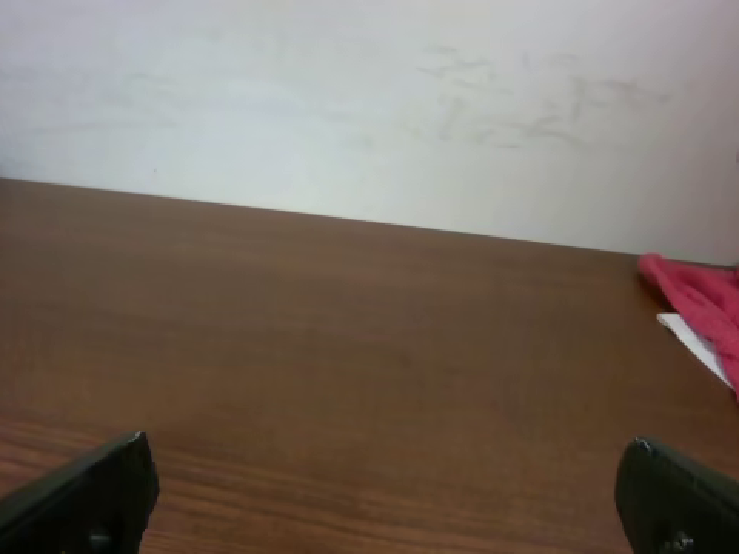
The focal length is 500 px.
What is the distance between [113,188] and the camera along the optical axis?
0.663 m

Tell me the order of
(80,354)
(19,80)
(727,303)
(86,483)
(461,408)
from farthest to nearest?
(19,80), (727,303), (80,354), (461,408), (86,483)

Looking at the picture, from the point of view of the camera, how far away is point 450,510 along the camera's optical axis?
0.283 m

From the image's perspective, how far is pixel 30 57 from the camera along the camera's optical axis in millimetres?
598

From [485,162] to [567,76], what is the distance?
12.4cm

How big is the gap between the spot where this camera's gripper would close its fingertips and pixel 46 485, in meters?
0.054

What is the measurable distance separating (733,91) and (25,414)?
0.691 meters

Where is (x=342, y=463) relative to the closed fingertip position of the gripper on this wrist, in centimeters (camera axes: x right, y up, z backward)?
(-1.9, -8.1, -21.3)

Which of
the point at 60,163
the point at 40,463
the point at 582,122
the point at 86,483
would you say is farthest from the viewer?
the point at 60,163

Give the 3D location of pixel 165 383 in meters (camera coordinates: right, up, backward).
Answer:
(-0.144, -0.076, -0.359)

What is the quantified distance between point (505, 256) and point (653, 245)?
7.46 inches

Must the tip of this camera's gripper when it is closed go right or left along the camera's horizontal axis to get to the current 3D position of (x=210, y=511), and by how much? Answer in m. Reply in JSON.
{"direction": "left", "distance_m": 0.090}

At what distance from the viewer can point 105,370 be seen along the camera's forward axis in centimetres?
36.8

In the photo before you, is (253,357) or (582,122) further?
(582,122)

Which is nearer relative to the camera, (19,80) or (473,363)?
(473,363)

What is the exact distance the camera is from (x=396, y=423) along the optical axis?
33.9cm

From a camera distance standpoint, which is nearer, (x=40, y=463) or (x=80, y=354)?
(x=40, y=463)

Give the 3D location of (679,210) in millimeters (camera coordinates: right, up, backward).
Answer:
(364, 79, -570)

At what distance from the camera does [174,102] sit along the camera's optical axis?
59.7cm

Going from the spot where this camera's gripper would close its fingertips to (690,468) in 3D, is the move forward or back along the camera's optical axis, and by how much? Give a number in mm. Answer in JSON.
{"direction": "back", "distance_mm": 20}

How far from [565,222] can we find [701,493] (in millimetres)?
568

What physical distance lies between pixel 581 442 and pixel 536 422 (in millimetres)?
31

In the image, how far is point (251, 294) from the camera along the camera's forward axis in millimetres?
467

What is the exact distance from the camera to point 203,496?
0.283 meters

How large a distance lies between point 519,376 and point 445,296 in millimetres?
123

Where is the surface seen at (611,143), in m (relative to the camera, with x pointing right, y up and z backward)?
(0.273, 0.150, -0.549)

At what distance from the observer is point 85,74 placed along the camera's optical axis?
0.597 m
